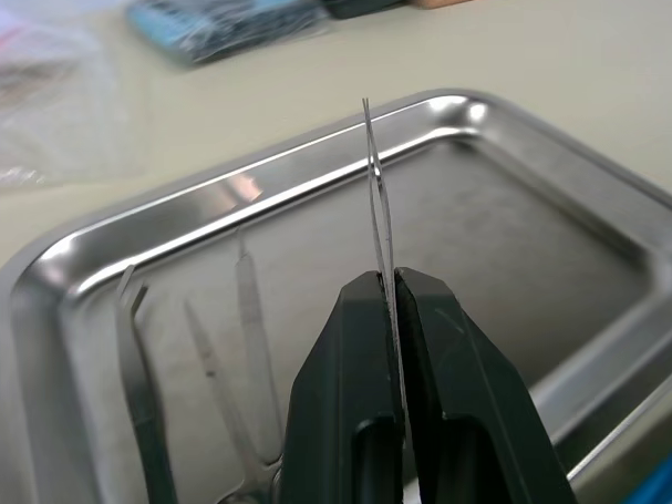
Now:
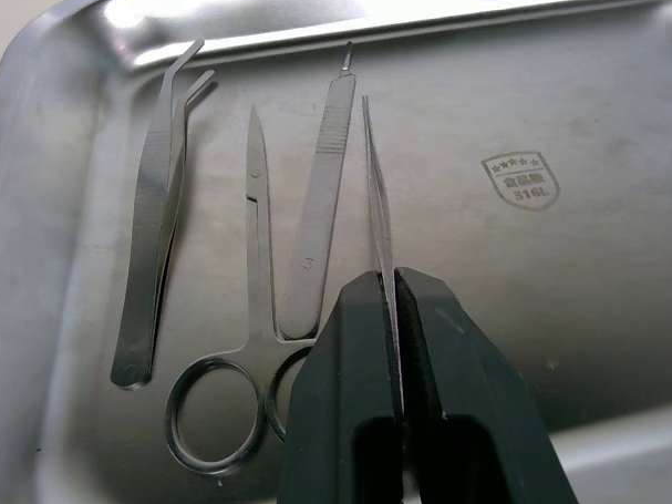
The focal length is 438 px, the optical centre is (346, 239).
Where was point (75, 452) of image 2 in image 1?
out of view
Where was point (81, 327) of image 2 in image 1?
[113, 487]
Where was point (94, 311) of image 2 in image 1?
[119, 472]
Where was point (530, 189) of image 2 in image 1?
hidden
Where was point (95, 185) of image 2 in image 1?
[83, 378]
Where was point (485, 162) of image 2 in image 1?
hidden
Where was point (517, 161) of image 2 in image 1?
hidden
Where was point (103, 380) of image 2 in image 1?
out of view
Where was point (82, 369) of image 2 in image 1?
out of view
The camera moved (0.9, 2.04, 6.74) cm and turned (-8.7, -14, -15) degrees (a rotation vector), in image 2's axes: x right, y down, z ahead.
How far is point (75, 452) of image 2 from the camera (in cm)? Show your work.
Match in image 1: out of view, so can't triangulate
Estimated depth ≈ 9.2 cm
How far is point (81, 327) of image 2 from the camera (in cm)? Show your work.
Match in image 1: (113, 487)
Lens distortion: small
Without the rotation = (113, 487) rotated by (8.7, 14, 15) degrees = (207, 343)
Disparity in x = 207 − 81 = 126 px
Pixels from centre = 207 − 346 = -139 px
Depth = (focal length × move right − pixels from centre × move ahead) ÷ disparity = (438 × 0.9 − (-139) × 6.74) ÷ 126 = (394.2 − (-936.86)) ÷ 126 = 1331.06 ÷ 126 = 10.6 cm
